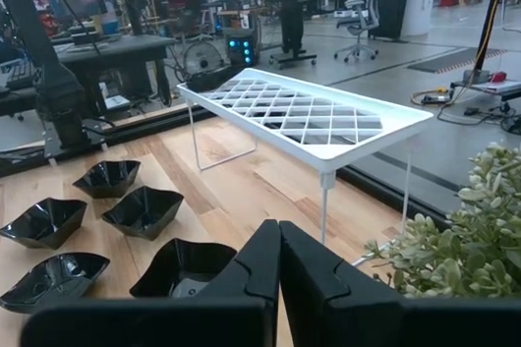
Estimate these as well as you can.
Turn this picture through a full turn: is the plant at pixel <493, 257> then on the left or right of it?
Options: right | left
right
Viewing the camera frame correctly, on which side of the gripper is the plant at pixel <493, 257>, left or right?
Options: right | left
right
